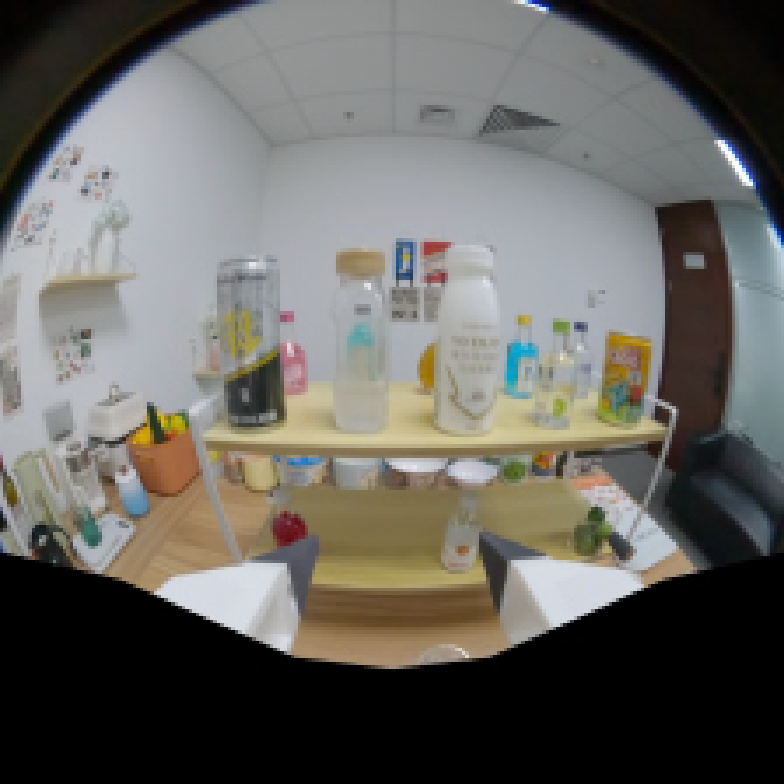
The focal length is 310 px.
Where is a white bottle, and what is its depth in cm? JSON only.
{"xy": [467, 341], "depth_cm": 22.0}
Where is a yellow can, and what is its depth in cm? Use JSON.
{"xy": [624, 379], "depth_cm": 23.3}
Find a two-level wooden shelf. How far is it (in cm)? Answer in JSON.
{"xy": [411, 432], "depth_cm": 25.1}
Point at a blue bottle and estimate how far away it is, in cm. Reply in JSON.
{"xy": [523, 358], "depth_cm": 33.1}
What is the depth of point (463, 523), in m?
0.28
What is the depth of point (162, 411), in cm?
100.4
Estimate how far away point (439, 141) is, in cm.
164.9
